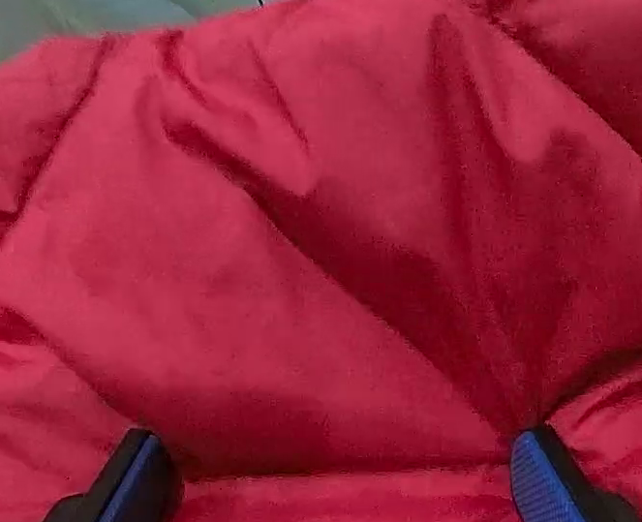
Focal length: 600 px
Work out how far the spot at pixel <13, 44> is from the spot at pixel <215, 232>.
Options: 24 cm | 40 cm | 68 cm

24 cm

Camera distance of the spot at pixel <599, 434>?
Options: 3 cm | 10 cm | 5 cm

10 cm

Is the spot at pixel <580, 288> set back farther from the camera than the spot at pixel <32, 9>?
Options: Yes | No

No

